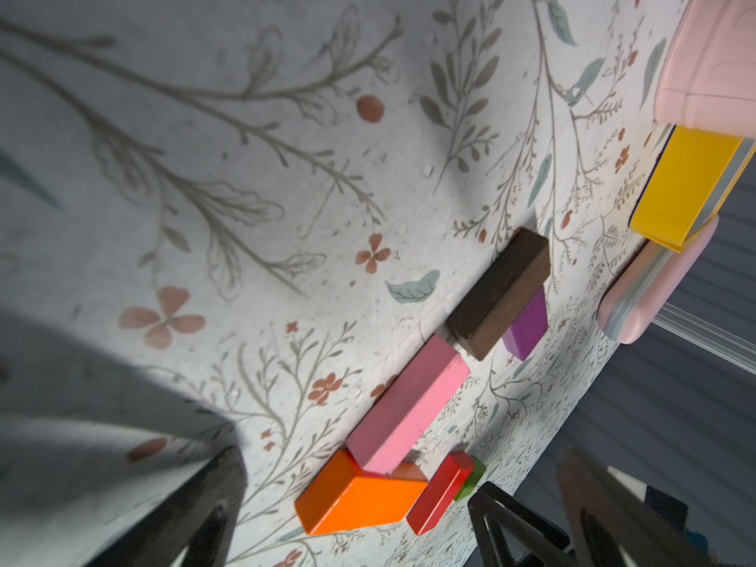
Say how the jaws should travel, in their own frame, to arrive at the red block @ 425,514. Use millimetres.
16 right, then 167 down, then 79 forward
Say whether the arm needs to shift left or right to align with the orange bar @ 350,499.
left
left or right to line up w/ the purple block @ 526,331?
right
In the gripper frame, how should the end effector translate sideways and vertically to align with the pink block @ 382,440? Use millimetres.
10 left, then 27 down
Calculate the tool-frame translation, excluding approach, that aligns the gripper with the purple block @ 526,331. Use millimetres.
72 right, then 21 down
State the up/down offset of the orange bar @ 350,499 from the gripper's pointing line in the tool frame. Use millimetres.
48 down
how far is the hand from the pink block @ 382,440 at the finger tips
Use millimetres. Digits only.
40
